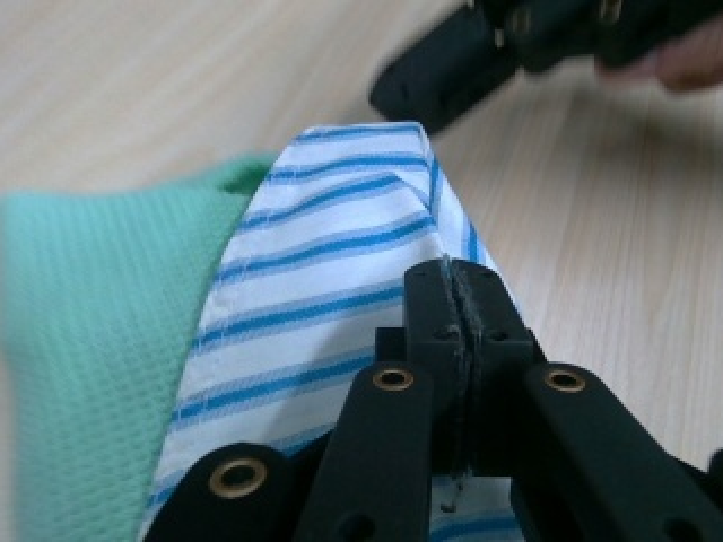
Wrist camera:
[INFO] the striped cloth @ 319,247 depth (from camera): 13.0 cm
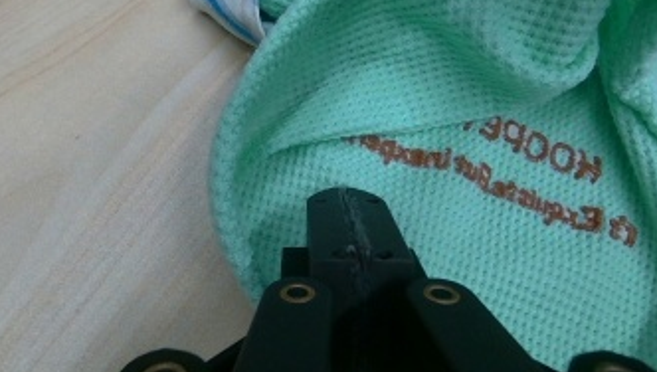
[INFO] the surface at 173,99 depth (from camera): 11.9 cm
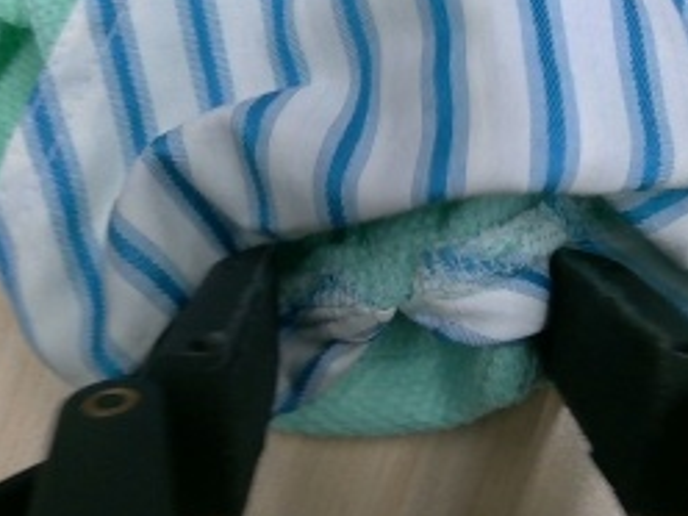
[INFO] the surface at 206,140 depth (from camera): 8.1 cm
